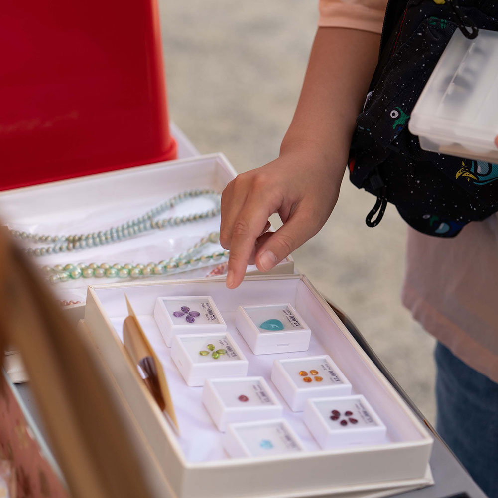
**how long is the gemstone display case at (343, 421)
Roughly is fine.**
It measures roughly 2 in.

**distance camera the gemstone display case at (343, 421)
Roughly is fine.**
About 28 in.

